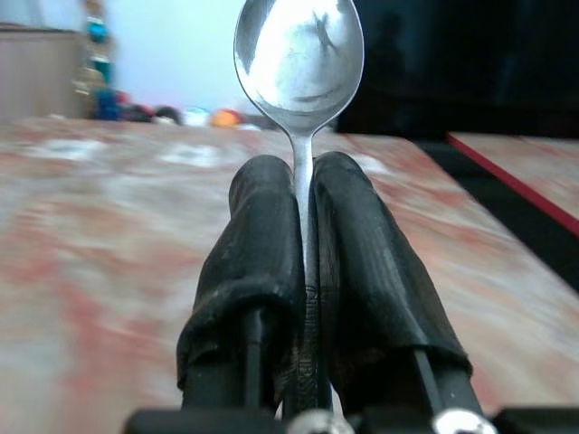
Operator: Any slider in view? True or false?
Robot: false
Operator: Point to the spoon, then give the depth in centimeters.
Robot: (x=300, y=55), 11.4 centimetres
